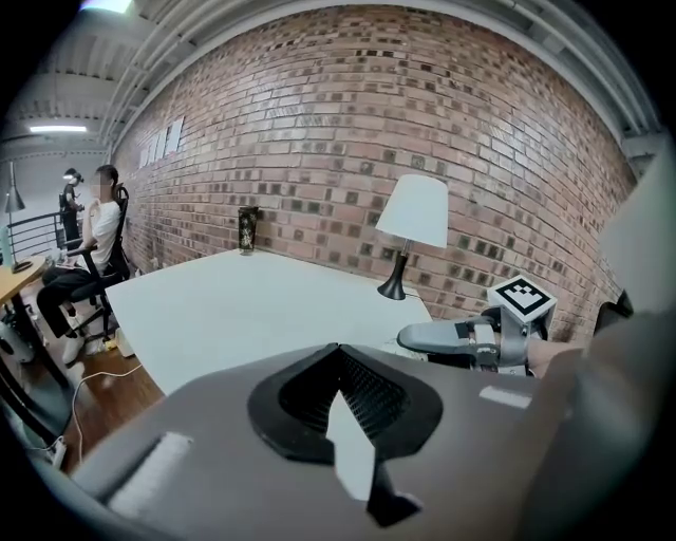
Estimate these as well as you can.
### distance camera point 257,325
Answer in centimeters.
28.4 centimeters.

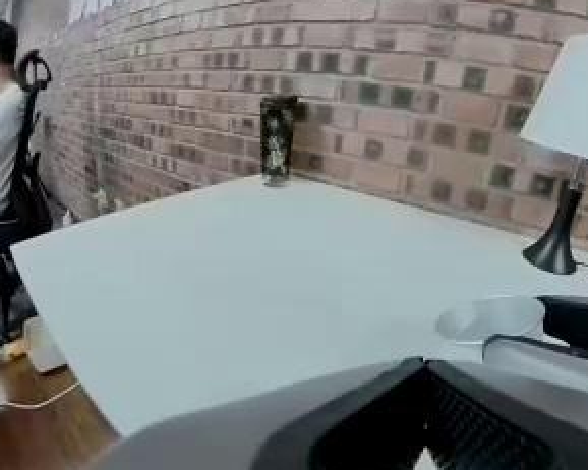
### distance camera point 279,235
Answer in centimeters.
51.8 centimeters.

